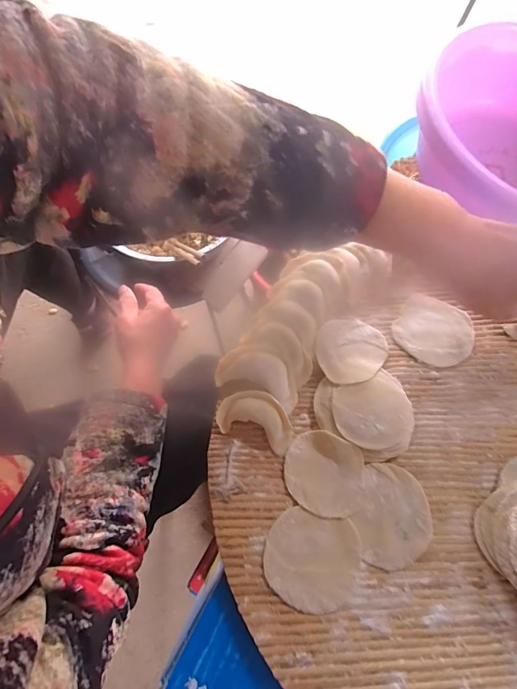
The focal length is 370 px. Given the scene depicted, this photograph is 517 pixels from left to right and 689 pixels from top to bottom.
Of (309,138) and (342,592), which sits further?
(342,592)

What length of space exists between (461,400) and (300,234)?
0.178 metres

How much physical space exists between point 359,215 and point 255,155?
0.068 metres

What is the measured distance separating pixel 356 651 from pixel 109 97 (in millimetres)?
331

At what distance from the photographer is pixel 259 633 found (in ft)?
0.745

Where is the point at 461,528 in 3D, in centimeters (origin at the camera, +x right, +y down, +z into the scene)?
(13.8, 12.5, 25.0)

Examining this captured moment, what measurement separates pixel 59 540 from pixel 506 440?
366 millimetres

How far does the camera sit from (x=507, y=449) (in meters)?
0.268

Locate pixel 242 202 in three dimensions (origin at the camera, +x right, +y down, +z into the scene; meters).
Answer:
(-0.008, -0.076, 0.198)

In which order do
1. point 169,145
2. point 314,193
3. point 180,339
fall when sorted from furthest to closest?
point 180,339 → point 314,193 → point 169,145

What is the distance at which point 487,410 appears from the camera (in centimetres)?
27.7

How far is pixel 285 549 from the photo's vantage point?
0.795ft

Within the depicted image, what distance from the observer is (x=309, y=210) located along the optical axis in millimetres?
208

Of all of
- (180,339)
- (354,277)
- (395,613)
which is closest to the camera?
(395,613)

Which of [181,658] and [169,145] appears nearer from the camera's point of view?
[169,145]

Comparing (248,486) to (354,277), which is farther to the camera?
(354,277)

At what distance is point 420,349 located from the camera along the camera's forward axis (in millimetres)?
294

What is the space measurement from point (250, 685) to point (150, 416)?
0.764 feet

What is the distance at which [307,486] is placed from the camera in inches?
10.02

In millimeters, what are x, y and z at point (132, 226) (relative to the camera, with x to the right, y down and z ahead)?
(-72, -67, 209)

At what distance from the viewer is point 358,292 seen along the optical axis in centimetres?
31.0

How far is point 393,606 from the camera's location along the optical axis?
0.764ft

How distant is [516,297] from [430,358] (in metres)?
0.072
